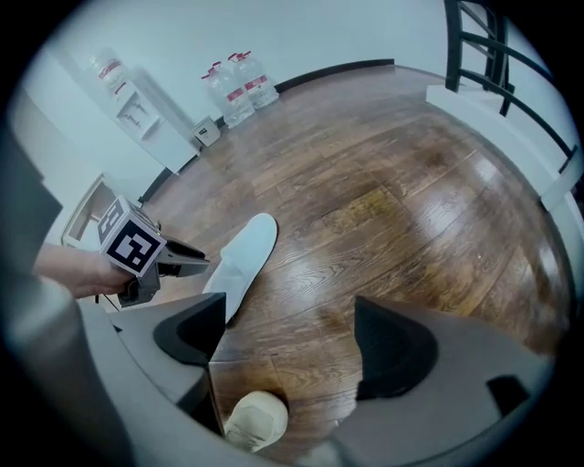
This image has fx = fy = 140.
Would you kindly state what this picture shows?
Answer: The picture shows a gripper-mounted camera's view of footwear on a wooden floor, with a second hand-held gripper reaching in from the left.
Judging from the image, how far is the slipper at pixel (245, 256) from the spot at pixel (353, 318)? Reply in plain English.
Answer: It's about 0.274 m.
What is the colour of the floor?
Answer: The floor is brown.
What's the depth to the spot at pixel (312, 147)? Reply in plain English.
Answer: It's about 0.445 m away.
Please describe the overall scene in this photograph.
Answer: The photograph is a wide-angle view of an indoor room with a wooden floor and pale walls, with gripper jaws at the lower edge. A slipper and part of another shoe are on the floor, while a hand at the left holds a second gripper bearing a cube with black-and-white markers. A white water dispenser and several large clear water bottles stand along the wall, and a dark railing is visible at the upper right.
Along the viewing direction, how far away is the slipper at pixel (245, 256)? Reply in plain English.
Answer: It's roughly 0.331 m from the lens.
